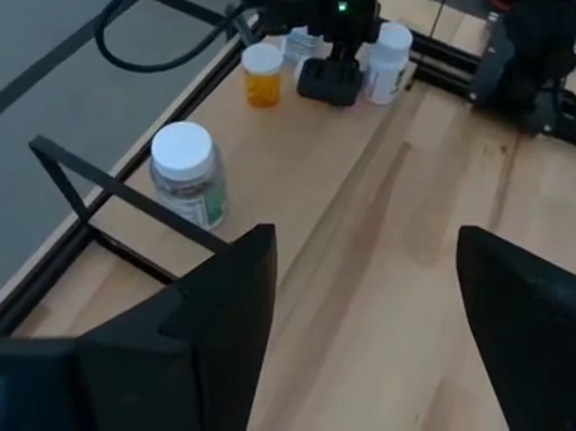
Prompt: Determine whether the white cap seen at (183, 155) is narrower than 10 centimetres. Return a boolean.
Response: True

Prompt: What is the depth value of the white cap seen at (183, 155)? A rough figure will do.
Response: ~40 centimetres.

